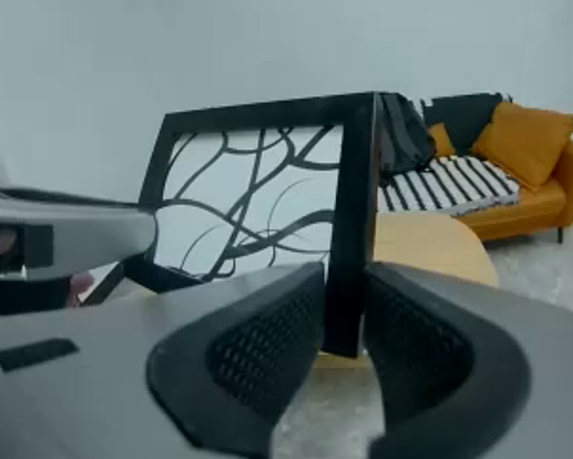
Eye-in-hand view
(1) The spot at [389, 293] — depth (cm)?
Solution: 9.8cm
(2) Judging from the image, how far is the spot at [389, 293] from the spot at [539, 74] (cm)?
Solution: 184.9cm
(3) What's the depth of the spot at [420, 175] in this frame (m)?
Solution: 1.199m
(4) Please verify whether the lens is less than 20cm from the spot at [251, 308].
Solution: Yes
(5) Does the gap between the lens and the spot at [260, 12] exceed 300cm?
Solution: No
